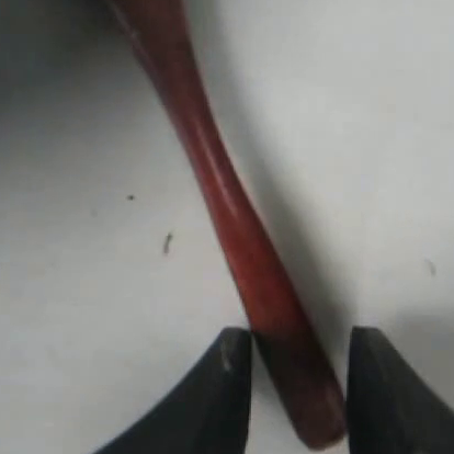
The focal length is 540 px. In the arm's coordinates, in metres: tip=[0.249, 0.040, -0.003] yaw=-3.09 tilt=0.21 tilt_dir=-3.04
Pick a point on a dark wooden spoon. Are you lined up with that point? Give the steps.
Dark wooden spoon: at (148, 8)
Where the gripper would land: (297, 345)
Error right in the image ≈ -0.029 m
Error up in the image ≈ 0.074 m
Image right, in the arm's axes = (cos(yaw), sin(yaw)) = (cos(-3.09), sin(-3.09)) = (-0.999, -0.052)
Image up, in the arm's axes = (-sin(yaw), cos(yaw)) = (0.052, -0.999)
Move = error right · image right + error up · image up = -0.029 · (-0.999, -0.052) + 0.074 · (0.052, -0.999) = (0.033, -0.072) m
Goal = tip + move = (0.249, 0.040) + (0.033, -0.072) = (0.282, -0.032) m
Length of the move = √(0.033² + (-0.072)²) = 0.079 m
Lined up (within 0.02 m)? 0.079 ≥ 0.02, so no
